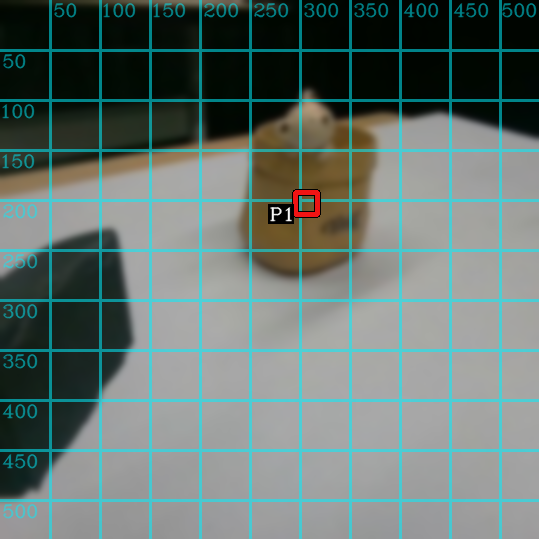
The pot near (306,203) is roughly 2.9 inches across.
